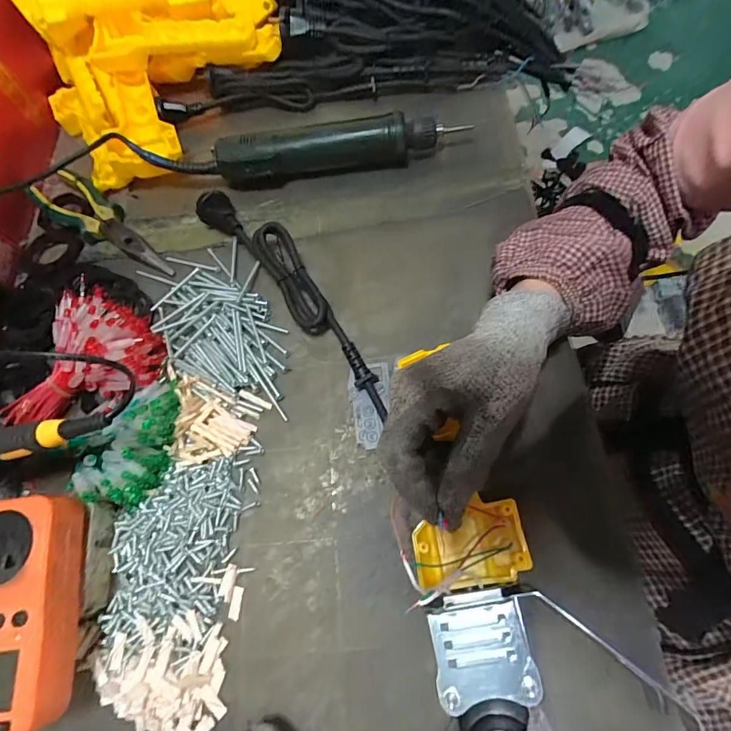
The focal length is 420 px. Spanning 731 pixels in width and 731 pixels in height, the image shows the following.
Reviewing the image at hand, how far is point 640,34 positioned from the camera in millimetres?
1408

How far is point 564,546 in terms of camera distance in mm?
289

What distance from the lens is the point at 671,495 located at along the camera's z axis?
36.5 centimetres

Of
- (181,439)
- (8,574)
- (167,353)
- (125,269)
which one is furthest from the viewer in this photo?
(125,269)

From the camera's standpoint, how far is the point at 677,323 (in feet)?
3.410

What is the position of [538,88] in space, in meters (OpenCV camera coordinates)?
(0.200, -0.321, 0.482)

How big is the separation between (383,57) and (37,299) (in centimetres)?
41.8

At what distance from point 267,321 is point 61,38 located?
1.246 feet

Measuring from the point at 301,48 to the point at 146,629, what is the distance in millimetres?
555

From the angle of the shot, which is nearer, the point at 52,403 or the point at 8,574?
the point at 8,574

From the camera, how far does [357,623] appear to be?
0.919 feet

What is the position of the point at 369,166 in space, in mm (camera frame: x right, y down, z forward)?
(4, -197, 413)

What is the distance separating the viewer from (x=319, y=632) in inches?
10.99

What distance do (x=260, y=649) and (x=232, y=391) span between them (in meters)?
0.183

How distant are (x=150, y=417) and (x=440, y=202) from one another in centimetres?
31.2

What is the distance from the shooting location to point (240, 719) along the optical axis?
265 millimetres

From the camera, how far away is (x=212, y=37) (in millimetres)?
440

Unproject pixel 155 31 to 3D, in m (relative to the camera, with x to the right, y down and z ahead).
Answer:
(-0.225, -0.357, 0.446)

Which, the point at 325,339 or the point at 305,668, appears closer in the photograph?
the point at 305,668

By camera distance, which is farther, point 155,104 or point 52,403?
point 155,104

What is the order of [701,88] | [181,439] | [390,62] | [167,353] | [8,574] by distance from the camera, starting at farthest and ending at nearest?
[701,88] → [390,62] → [167,353] → [181,439] → [8,574]

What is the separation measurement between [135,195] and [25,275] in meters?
0.132

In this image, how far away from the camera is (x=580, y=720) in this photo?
24.7 centimetres
